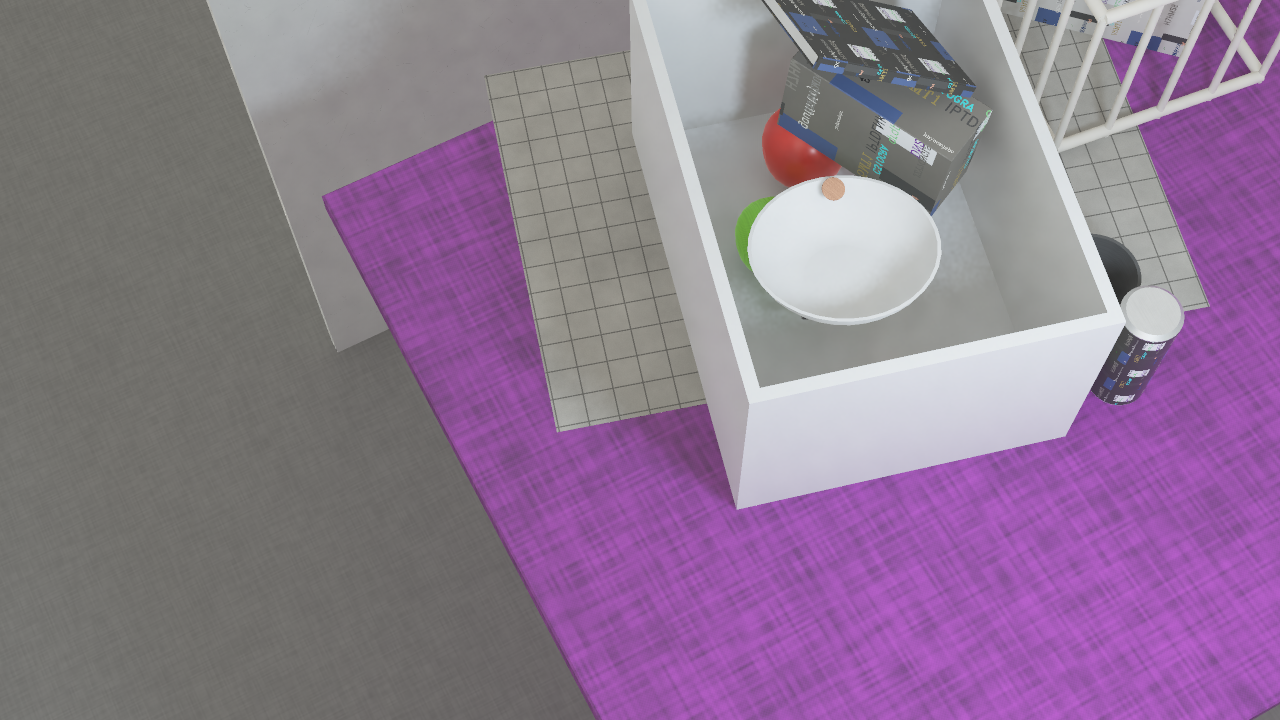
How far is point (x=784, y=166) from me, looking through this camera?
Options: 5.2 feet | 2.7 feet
5.2 feet
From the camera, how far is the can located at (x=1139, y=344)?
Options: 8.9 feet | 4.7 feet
4.7 feet
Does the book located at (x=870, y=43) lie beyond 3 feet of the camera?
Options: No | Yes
Yes
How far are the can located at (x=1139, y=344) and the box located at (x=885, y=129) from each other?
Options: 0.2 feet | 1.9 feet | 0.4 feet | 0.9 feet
0.9 feet
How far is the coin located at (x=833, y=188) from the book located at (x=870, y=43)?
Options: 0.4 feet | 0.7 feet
0.4 feet
